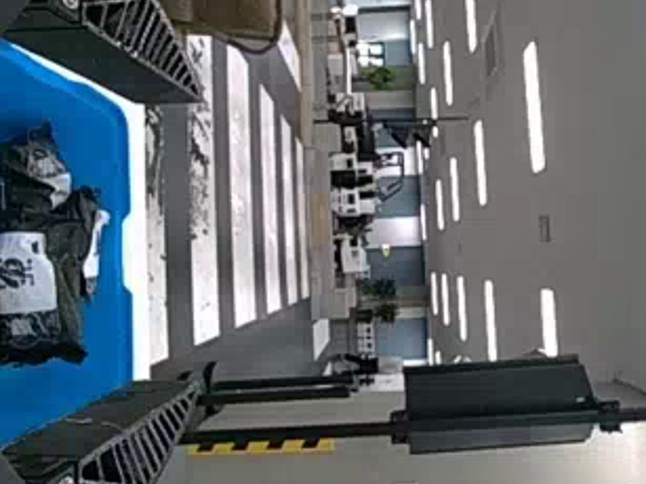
Q: Is pixel <87, 125> at a shallower depth than pixel <291, 99>? Write 1 for yes and 0 for no.
A: 1
Q: Locate any packets with one point.
A: <59, 272>
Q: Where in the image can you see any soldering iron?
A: Soldering iron not visible
Q: Estimate, in the real 3D scene, the distance from pixel <592, 160> to pixel <9, 384>. Round it.
A: About 364 centimeters
